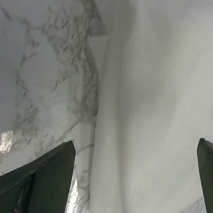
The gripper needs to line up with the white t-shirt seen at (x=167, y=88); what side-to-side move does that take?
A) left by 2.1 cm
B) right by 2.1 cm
B
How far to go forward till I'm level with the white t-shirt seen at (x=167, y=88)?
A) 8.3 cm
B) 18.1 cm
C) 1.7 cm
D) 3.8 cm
D
